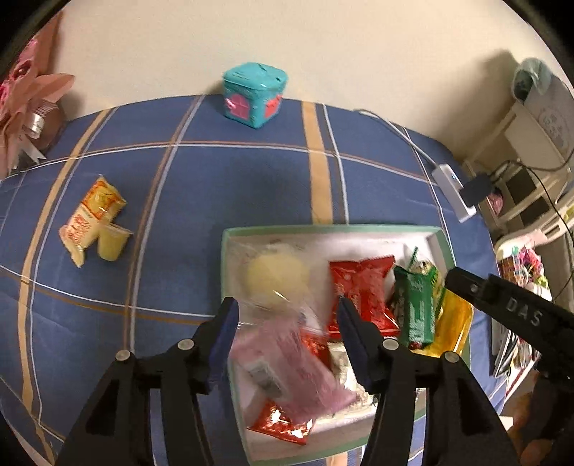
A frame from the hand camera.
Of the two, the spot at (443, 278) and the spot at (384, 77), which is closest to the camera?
The spot at (443, 278).
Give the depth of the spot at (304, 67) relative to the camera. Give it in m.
0.300 m.
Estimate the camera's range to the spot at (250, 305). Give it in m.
0.175 m.
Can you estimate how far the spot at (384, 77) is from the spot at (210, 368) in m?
0.493 m.
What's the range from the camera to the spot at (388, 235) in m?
0.259 m.
